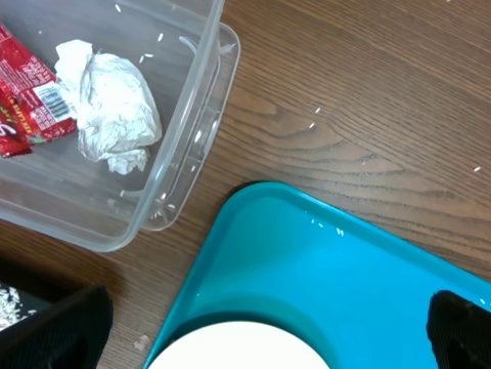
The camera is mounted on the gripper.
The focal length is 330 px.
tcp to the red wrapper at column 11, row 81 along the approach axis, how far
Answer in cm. about 17.8 cm
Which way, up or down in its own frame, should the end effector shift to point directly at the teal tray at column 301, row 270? down
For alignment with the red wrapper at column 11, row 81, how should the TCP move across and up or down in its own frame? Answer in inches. 7.5 in left, 1.4 in up
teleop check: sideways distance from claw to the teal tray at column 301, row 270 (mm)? 28 mm right
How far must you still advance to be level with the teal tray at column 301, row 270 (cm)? about 17.0 cm
